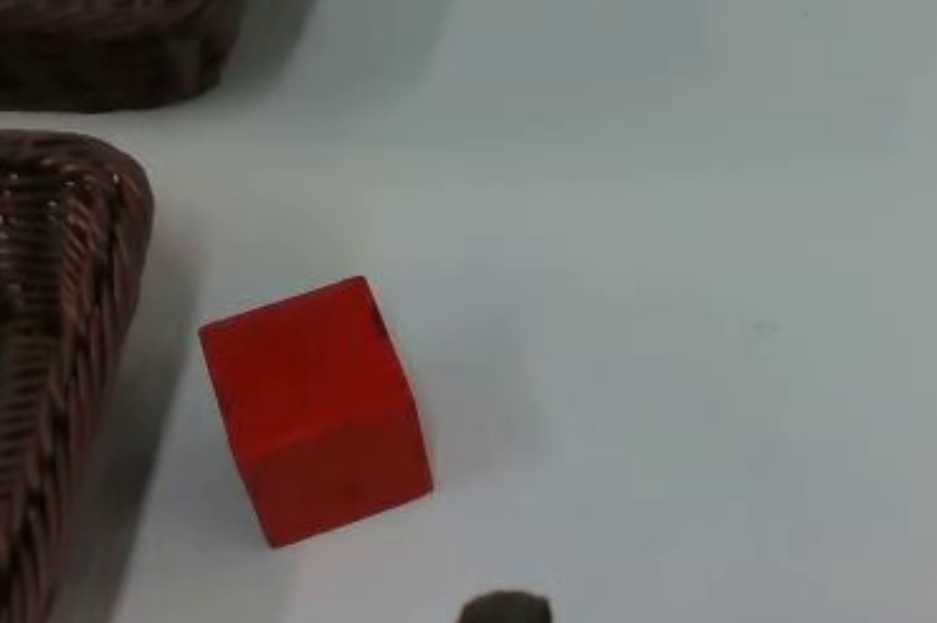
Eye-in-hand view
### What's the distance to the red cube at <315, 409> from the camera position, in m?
0.411 m

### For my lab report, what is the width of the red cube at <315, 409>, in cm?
4.9 cm

